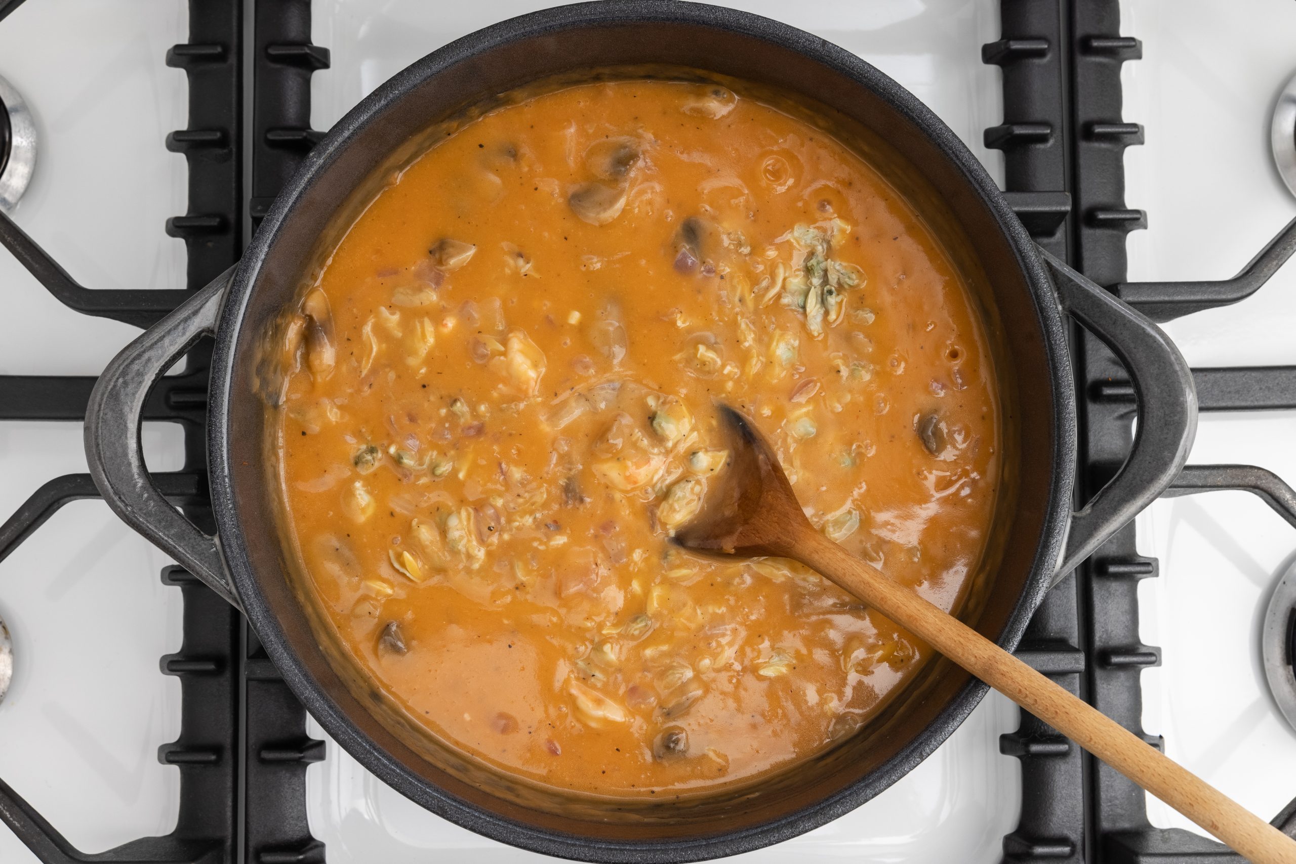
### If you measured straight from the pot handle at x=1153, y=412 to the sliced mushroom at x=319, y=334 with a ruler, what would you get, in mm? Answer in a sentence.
The distance of the pot handle at x=1153, y=412 from the sliced mushroom at x=319, y=334 is about 270 mm.

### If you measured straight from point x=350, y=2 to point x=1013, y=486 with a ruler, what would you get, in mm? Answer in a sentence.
The distance of point x=350, y=2 from point x=1013, y=486 is about 288 mm.

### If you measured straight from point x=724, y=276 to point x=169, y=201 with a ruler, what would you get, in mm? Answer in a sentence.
The distance of point x=724, y=276 from point x=169, y=201 is about 203 mm.

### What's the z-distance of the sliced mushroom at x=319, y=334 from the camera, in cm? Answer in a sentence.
Along the camera's viewing axis, the sliced mushroom at x=319, y=334 is 40.7 cm out.

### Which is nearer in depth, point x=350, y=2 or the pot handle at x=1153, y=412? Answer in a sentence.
Weighing point x=350, y=2 against the pot handle at x=1153, y=412 for camera distance, the nearer is the pot handle at x=1153, y=412.

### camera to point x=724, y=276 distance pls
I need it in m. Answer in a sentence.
The z-distance from the camera to point x=724, y=276 is 0.404 m.

